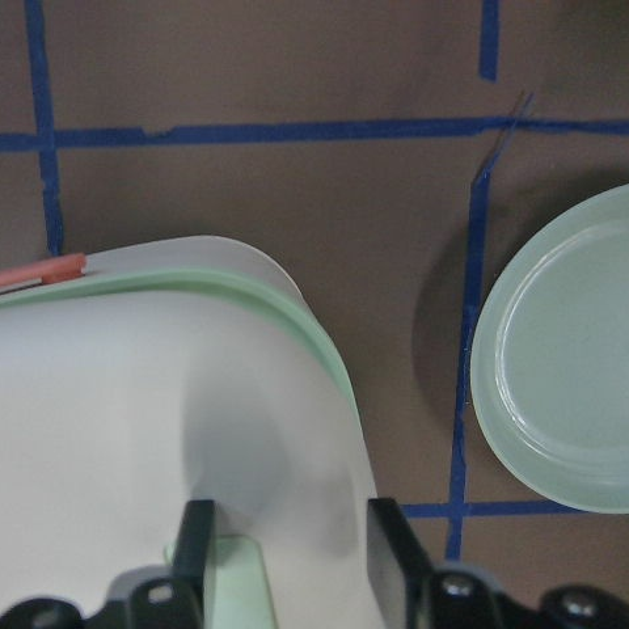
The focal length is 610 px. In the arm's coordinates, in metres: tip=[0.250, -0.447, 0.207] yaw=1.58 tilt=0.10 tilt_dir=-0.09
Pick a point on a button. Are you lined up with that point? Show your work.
Button: at (239, 586)
Going straight down, the gripper lands at: (290, 526)
Gap right in the picture ≈ -0.014 m
Gap up in the picture ≈ -0.014 m
Picture right, in the arm's axes = (cos(yaw), sin(yaw)) = (cos(1.58), sin(1.58)) = (-0.009, 1.000)
Picture up, in the arm's axes = (-sin(yaw), cos(yaw)) = (-1.000, -0.009)
Move = gap right * picture right + gap up * picture up = -0.014 * (-0.009, 1.000) + (-0.014) * (-1.000, -0.009) = (0.014, -0.014) m
Target = tip + move = (0.250, -0.447) + (0.014, -0.014) = (0.264, -0.461) m
Distance to move = sqrt(0.014^2 + (-0.014)^2) = 0.01980 m
Lined up (within 0.02 m)? 0.01980 < 0.02, so yes
